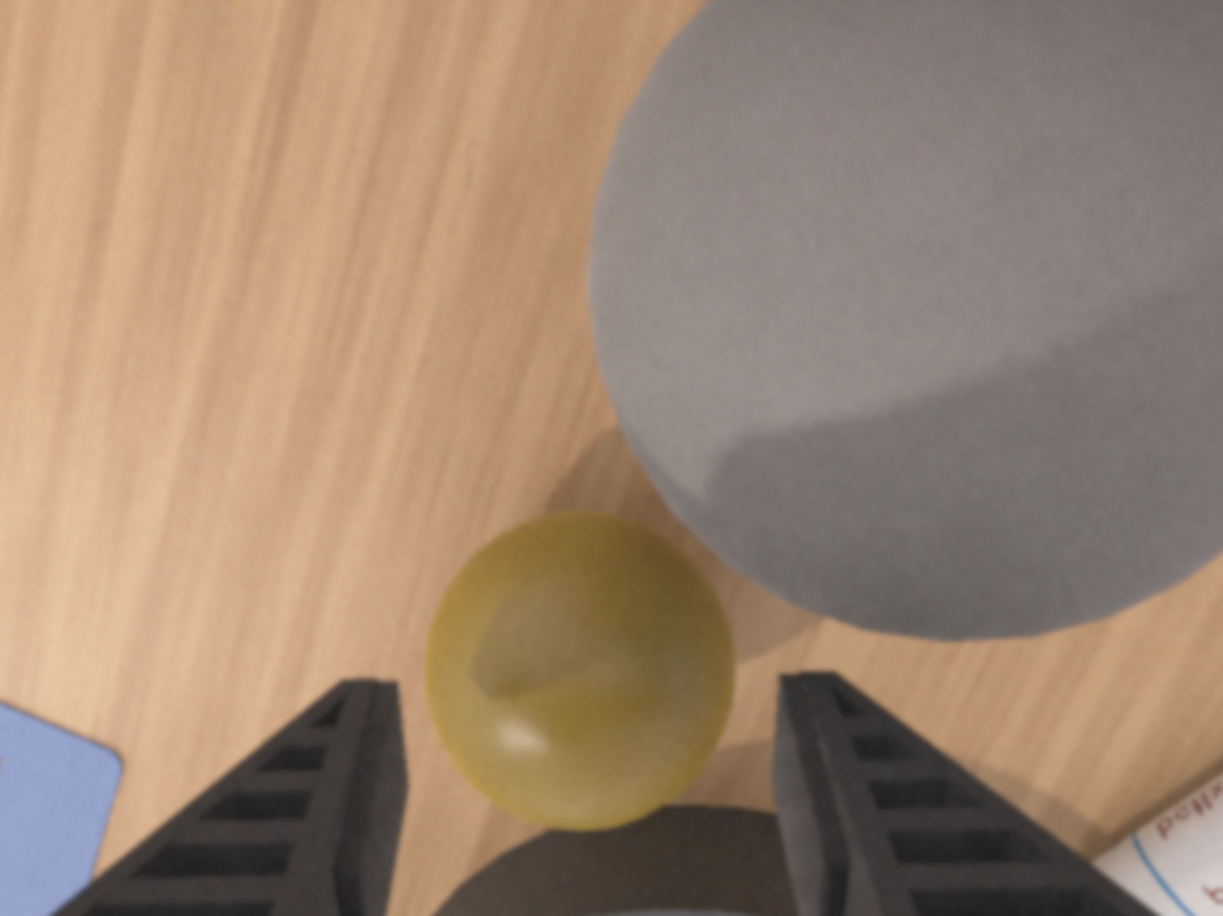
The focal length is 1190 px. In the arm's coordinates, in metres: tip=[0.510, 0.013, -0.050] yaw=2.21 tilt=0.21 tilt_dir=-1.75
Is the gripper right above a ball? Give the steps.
Ball: at (579, 668)
Spot straight below the gripper: (598, 695)
Offset right in the image ≈ -0.002 m
Offset up in the image ≈ 0.003 m
Image right, in the arm's axes = (cos(yaw), sin(yaw)) = (cos(2.21), sin(2.21)) = (-0.597, 0.803)
Image up, in the arm's axes = (-sin(yaw), cos(yaw)) = (-0.803, -0.597)
Move = offset right · image right + offset up · image up = -0.002 · (-0.597, 0.803) + 0.003 · (-0.803, -0.597) = (-0.001, -0.003) m
New position = tip + move = (0.510, 0.013) + (-0.001, -0.003) = (0.509, 0.010) m
Length of the move = √((-0.001)² + (-0.003)²) = 0.003 m
Lined up (within 0.02 m)? 0.003 < 0.02, so yes
